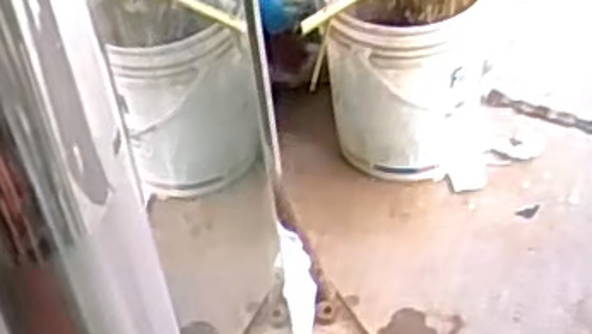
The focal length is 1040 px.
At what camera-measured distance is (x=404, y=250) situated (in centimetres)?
186.0

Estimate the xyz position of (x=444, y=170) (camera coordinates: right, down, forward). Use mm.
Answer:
(278, 6, 1944)

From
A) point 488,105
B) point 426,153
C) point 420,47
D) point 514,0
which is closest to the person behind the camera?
point 420,47

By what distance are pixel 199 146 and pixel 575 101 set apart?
0.758 m

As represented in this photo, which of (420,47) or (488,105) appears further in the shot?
(488,105)

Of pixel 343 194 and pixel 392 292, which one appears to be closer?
pixel 392 292

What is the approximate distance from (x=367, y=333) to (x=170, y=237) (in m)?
0.384

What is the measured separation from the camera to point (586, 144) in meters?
1.954

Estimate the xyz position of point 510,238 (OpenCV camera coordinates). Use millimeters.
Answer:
(379, 127, 1827)

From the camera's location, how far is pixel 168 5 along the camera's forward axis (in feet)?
6.535

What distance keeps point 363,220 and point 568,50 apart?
0.596 m

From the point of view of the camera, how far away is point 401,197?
1944mm

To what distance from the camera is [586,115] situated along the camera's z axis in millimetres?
1994

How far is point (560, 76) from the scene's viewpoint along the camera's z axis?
6.847ft

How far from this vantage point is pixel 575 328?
1.687 metres

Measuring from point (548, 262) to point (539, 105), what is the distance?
0.386 meters

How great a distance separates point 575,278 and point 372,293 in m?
0.344

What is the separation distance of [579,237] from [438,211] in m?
0.257

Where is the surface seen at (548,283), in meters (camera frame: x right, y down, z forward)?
(0.429, 0.198, 1.760)

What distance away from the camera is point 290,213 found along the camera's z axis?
1.653 m

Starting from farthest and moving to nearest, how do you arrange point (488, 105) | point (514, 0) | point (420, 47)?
point (514, 0), point (488, 105), point (420, 47)

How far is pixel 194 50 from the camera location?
173.4 cm
